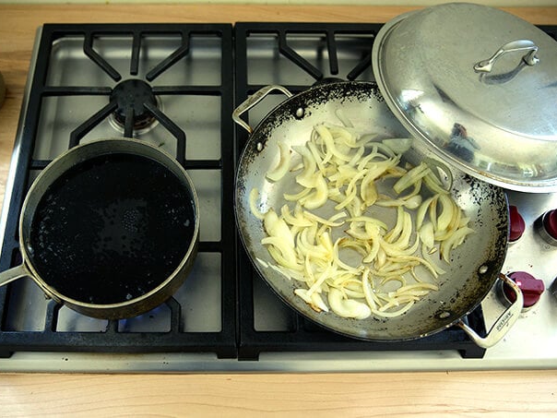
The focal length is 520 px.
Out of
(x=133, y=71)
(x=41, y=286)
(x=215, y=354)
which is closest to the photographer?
(x=41, y=286)

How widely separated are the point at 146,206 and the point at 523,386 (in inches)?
22.9

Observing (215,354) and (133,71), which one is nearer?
(215,354)

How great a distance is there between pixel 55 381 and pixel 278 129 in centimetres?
50

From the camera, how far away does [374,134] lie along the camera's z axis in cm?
89

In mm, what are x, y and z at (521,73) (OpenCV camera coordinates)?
(303, -169, 654)

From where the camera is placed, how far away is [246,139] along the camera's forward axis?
0.83m

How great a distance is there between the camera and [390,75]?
701 mm

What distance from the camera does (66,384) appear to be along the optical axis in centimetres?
70

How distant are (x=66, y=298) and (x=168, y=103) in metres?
0.41

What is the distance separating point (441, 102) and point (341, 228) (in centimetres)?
25

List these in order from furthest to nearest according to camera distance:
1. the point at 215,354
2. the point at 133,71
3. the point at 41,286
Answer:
the point at 133,71 → the point at 215,354 → the point at 41,286

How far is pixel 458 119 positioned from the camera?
64 cm

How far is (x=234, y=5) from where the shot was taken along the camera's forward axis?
39.2 inches

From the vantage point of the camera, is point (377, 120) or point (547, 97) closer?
point (547, 97)

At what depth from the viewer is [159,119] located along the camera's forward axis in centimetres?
82

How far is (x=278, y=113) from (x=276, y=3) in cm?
29

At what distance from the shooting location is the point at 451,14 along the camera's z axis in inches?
27.8

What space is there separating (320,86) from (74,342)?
21.0 inches

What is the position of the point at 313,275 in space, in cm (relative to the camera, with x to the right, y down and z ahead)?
(5, 10, 76)

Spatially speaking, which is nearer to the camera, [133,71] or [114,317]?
[114,317]

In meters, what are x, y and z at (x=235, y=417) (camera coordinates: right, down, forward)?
(-0.06, 0.28, 0.69)

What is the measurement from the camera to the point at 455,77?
2.14 feet
